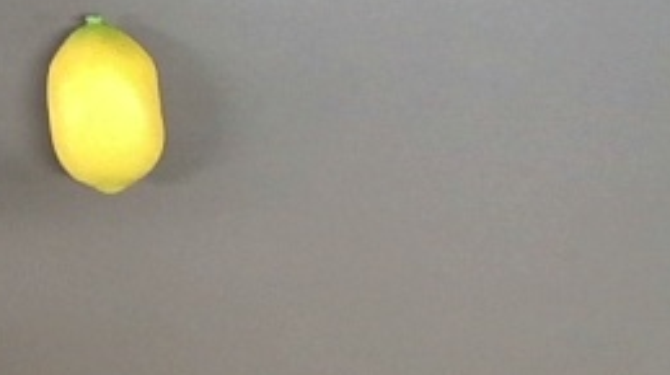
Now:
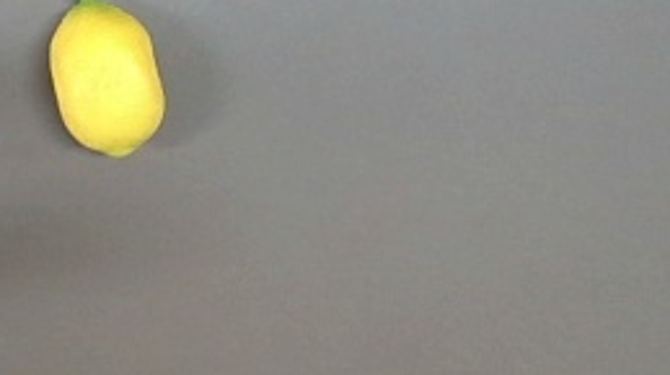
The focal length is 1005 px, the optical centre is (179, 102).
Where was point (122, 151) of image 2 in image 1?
[114, 188]
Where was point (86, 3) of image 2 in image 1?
[93, 27]
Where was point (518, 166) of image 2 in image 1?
[530, 246]
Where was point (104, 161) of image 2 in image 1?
[95, 192]
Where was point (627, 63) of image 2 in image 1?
[661, 152]
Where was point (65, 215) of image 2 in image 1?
[47, 240]
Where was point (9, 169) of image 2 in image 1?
out of view
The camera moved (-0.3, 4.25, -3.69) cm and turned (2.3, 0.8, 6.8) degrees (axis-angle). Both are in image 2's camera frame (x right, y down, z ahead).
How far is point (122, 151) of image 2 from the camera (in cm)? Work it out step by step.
Match in image 1: (114, 188)
Lens distortion: small
With the camera's turn undone = (114, 188) rotated by (-2.3, -0.8, -6.8) degrees = (113, 237)
Parallax in y = 237 - 151 = 86 px
Pixels from centre = 237 - 102 = 135 px
Depth = (focal length · move down - pixels from centre · move ahead) / parallax = (1005 · 4.25 - 135 · (-3.69)) / 86 = (4271.25 - (-498.15)) / 86 = 4769.4 / 86 = 55.5 cm
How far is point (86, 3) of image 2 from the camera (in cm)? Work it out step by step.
Match in image 1: (93, 27)
Lens distortion: small
With the camera's turn undone = (93, 27) rotated by (-2.3, -0.8, -6.8) degrees = (73, 79)
Parallax in y = 79 - 3 = 76 px
Pixels from centre = 79 - 102 = -23 px
Depth = (focal length · move down - pixels from centre · move ahead) / parallax = (1005 · 4.25 - (-23) · (-3.69)) / 76 = (4271.25 - 84.87) / 76 = 4186.38 / 76 = 55.1 cm
